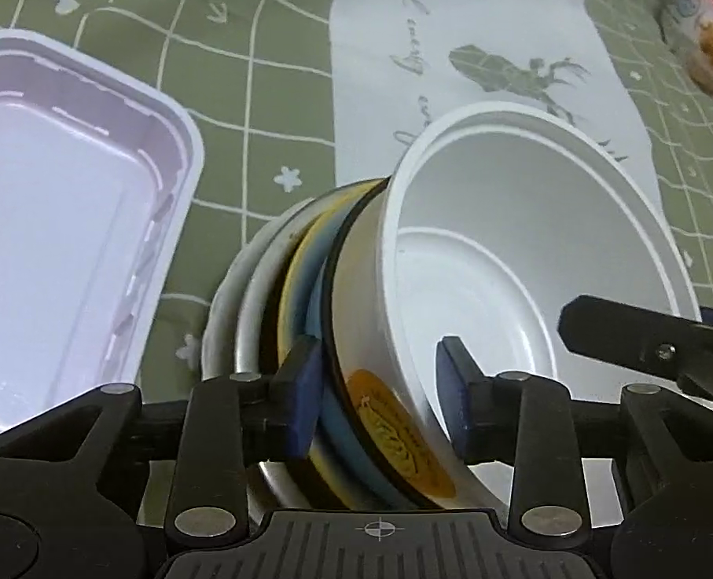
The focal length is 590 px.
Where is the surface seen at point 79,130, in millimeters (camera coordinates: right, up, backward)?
(-125, 68, -235)

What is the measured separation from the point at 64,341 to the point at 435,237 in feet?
0.478

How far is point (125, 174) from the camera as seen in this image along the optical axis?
0.789 ft

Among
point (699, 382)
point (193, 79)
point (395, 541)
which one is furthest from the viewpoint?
point (193, 79)

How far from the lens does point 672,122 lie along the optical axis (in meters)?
0.504

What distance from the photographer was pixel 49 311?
0.206 metres

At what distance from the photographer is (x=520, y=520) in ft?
0.212

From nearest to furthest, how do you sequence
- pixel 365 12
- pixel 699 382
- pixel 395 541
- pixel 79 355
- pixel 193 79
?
pixel 395 541 < pixel 699 382 < pixel 79 355 < pixel 193 79 < pixel 365 12

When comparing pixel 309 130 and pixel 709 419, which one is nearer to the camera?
pixel 709 419

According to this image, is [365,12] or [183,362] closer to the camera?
[183,362]

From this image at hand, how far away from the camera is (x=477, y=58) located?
1.289ft

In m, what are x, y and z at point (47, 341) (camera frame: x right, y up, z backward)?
(-0.117, -0.023, -0.202)

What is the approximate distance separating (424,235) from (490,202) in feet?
0.089

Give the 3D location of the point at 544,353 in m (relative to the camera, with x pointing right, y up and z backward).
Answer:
(0.072, -0.026, -0.219)

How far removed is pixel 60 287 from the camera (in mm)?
212

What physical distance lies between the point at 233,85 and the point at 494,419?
0.794ft

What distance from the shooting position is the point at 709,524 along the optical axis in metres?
0.057

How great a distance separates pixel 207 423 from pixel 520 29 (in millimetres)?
452

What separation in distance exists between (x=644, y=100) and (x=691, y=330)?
442 mm

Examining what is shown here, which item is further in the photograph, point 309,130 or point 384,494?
point 309,130

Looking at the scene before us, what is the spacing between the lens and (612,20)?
542 mm

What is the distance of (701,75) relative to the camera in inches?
23.70

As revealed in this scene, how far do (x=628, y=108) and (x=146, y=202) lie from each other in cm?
42.3
